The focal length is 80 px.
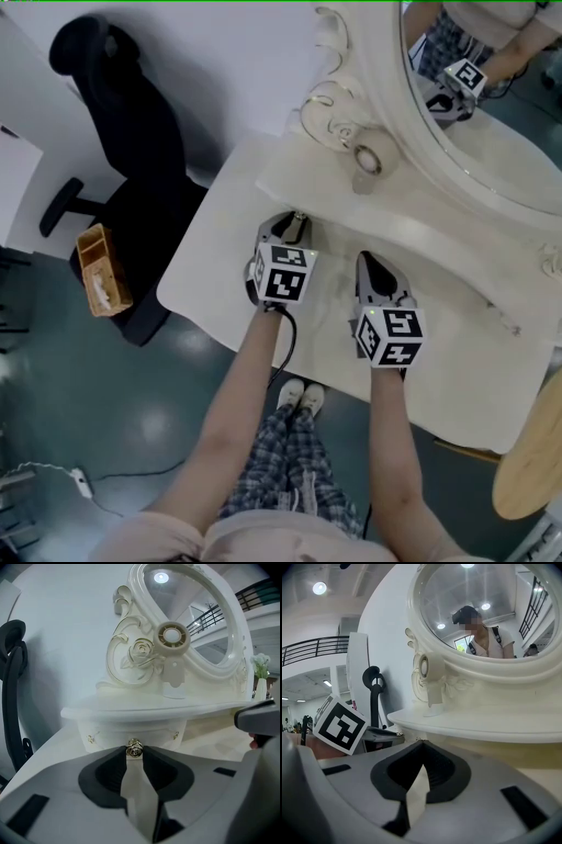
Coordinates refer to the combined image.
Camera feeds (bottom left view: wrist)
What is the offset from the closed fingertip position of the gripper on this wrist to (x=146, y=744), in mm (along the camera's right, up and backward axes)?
(10, -4, -5)

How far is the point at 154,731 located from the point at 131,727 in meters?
0.036

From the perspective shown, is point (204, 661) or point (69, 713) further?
point (204, 661)

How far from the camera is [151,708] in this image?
0.091m

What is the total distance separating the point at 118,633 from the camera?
0.529ft

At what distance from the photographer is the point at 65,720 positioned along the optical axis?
0.771 ft

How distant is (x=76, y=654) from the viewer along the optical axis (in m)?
0.186

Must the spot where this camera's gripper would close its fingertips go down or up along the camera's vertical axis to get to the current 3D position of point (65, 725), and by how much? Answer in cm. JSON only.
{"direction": "down", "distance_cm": 2.6}

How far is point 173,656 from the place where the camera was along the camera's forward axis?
0.136 m

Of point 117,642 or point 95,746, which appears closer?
point 95,746

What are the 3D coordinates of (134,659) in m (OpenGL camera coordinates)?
(-0.011, 0.101, -0.173)

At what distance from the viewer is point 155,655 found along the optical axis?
17.1cm

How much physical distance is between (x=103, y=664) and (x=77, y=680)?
0.327 ft

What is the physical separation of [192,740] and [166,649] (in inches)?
7.67

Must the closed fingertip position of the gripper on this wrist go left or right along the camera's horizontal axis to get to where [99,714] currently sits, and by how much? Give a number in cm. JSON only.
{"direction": "left", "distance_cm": 4.1}

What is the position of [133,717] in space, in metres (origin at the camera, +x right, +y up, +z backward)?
(-0.007, -0.013, -0.081)

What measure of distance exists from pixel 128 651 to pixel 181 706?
0.162m

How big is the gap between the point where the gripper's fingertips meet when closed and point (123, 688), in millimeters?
134

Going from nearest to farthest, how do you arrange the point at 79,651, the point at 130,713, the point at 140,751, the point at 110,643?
1. the point at 130,713
2. the point at 140,751
3. the point at 110,643
4. the point at 79,651

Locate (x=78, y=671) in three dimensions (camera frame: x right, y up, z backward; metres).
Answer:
(-0.183, 0.099, -0.201)

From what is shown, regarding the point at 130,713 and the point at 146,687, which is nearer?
the point at 130,713

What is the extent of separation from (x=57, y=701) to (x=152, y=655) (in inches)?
13.52

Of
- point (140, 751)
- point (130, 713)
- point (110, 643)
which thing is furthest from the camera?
point (110, 643)

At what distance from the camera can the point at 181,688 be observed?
143 mm

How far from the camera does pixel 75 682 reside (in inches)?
8.23

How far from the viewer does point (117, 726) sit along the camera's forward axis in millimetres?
100

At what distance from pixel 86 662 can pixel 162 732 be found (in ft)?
0.855
